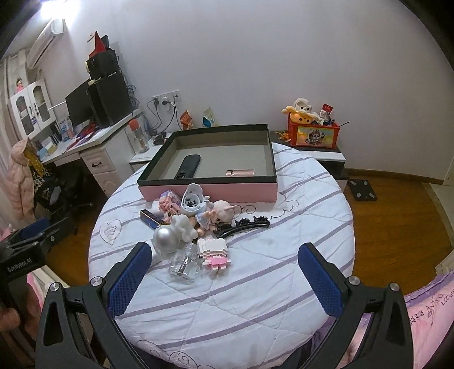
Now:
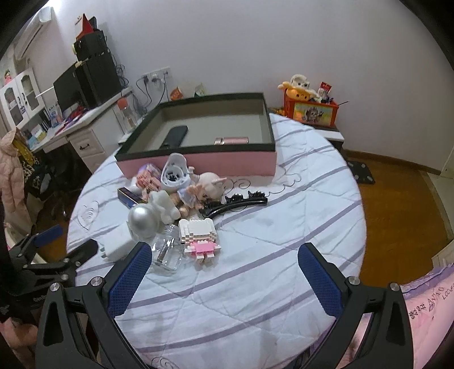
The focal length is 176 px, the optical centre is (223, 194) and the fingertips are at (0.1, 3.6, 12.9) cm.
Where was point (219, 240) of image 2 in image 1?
[230, 255]
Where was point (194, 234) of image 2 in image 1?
[211, 250]
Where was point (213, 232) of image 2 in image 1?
[225, 249]
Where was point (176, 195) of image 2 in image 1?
[194, 218]
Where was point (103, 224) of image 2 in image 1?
[127, 241]
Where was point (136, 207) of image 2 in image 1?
[160, 228]
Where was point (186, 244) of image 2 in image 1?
[203, 258]
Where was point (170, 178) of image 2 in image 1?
[188, 204]
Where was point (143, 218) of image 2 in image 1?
[166, 237]
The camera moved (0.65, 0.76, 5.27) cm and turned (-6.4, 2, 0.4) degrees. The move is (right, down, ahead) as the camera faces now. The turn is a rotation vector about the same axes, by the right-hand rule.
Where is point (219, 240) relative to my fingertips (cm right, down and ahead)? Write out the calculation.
Same point in image 1: (230, 255)
Lens distortion: small
Corrected for the turn = (230, 255) rotated by (6.4, -2, -0.4) degrees = (224, 234)
Shift in y = 234 - 240 = -6 px, too small to triangulate
Depth: about 21.0 cm
Right of the camera = (x - centre x) * depth / focal length = (219 - 223) * 21.0 / 176 = -0.5 cm
Down from the camera = (y - centre y) * depth / focal length = (240 - 194) * 21.0 / 176 = 5.5 cm
Offset = (right, down, depth) - fingertips = (-0.5, 5.5, 21.0) - (0.1, 3.6, 12.9) = (-0.6, 1.9, 8.1) cm
If I closed now, would that point be between the fingertips? no
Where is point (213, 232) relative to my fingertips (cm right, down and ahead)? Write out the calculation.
Same point in image 1: (225, 249)
Lens distortion: small
Corrected for the turn = (225, 249) rotated by (6.4, -2, -0.4) degrees = (219, 228)
Shift in x = 219 - 213 = 6 px, too small to triangulate
Depth: about 20.5 cm
Right of the camera = (x - centre x) * depth / focal length = (213 - 223) * 20.5 / 176 = -1.2 cm
Down from the camera = (y - centre y) * depth / focal length = (232 - 194) * 20.5 / 176 = 4.4 cm
Offset = (right, down, depth) - fingertips = (-1.2, 4.4, 20.5) - (0.1, 3.6, 12.9) = (-1.3, 0.8, 7.6) cm
If I closed now, would that point be between the fingertips? no
